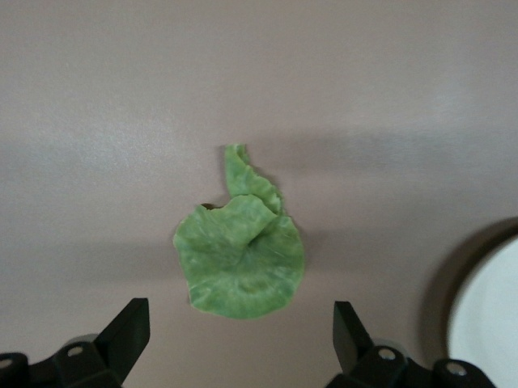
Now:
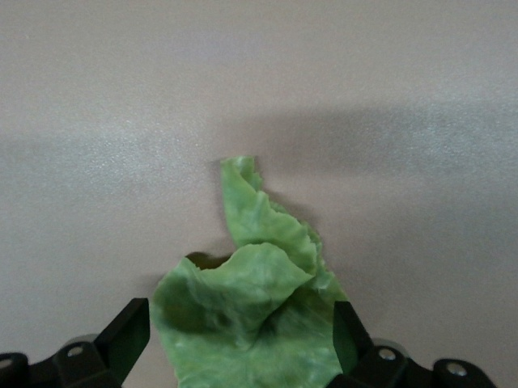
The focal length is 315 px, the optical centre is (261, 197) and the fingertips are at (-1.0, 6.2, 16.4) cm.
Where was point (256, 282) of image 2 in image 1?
[244, 218]
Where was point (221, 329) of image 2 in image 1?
[220, 250]
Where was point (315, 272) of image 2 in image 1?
[279, 215]
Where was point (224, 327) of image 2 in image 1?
[222, 249]
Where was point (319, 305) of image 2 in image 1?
[280, 237]
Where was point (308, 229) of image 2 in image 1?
[275, 189]
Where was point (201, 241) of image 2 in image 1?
[209, 196]
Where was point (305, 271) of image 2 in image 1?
[273, 212]
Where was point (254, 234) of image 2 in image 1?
[243, 191]
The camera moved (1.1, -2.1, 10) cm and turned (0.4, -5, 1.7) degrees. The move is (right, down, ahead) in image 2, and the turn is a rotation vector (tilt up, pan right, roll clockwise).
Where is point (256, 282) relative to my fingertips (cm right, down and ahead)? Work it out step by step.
Match in image 1: (244, 218)
Lens distortion: small
Corrected for the turn = (244, 218) rotated by (-0.4, 5, -1.7) degrees = (272, 220)
Shift in y = 220 - 282 = -62 px
Pixels from centre = 220 - 197 = 23 px
Depth = (focal length · move down - pixels from centre · move ahead) / shift = (315 · (-2.1) - 23 · 10) / (-62) = (-661.5 - 230) / (-62) = -891.5 / (-62) = 14.4 cm
Right of the camera = (x - centre x) · depth / focal length = (256 - 261) · 14.4 / 315 = -0.2 cm
Down from the camera = (y - centre y) · depth / focal length = (282 - 197) · 14.4 / 315 = 3.9 cm
From the fingertips = (right, down, depth) - fingertips = (-0.2, 3.9, 14.4) - (-1.0, 6.2, 16.4) = (0.8, -2.3, -2.0) cm
Would the fingertips close on that exact spot? no
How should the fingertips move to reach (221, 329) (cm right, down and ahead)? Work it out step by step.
Match in image 1: (220, 250)
Lens distortion: small
Corrected for the turn = (220, 250) rotated by (-0.4, 5, -1.7) degrees = (249, 253)
Shift in y = 253 - 329 = -76 px
Pixels from centre = 253 - 197 = 56 px
Depth = (focal length · move down - pixels from centre · move ahead) / shift = (315 · (-2.1) - 56 · 10) / (-76) = (-661.5 - 560) / (-76) = -1221.5 / (-76) = 16.1 cm
Right of the camera = (x - centre x) · depth / focal length = (221 - 261) · 16.1 / 315 = -2.0 cm
Down from the camera = (y - centre y) · depth / focal length = (329 - 197) · 16.1 / 315 = 6.7 cm
From the fingertips = (right, down, depth) - fingertips = (-2.0, 6.7, 16.1) - (-1.0, 6.2, 16.4) = (-1.0, 0.5, -0.3) cm
Would the fingertips close on that exact spot? yes
